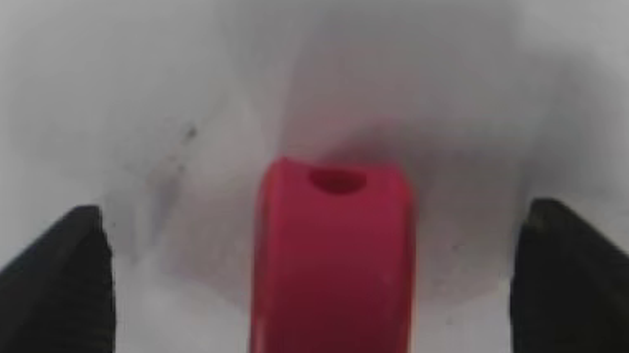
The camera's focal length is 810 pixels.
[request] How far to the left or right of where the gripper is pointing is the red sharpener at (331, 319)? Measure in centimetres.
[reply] 0.2 cm right
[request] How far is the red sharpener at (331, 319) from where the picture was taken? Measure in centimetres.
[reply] around 9.7 cm
